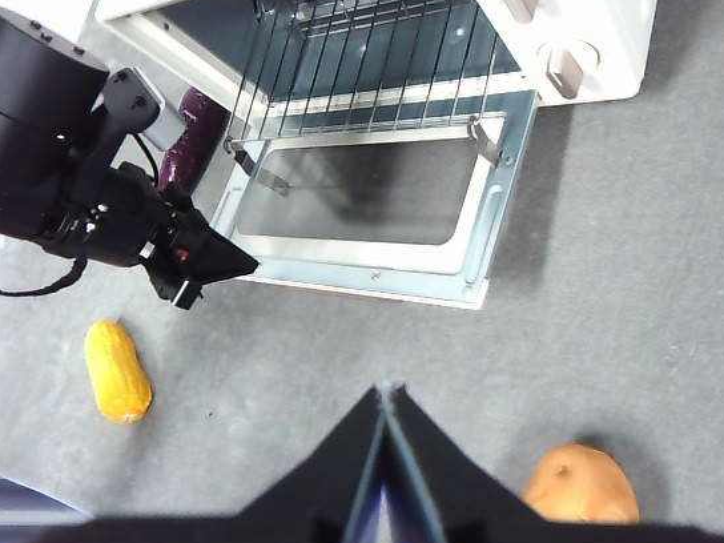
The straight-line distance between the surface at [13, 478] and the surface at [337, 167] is 533 millimetres.
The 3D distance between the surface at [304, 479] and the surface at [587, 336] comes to 336 millimetres.
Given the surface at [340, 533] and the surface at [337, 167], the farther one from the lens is the surface at [337, 167].
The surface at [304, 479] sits 88 millimetres from the camera.
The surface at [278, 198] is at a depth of 601 millimetres.
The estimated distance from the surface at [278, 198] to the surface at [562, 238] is 293 millimetres.
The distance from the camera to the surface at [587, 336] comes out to 386 millimetres.
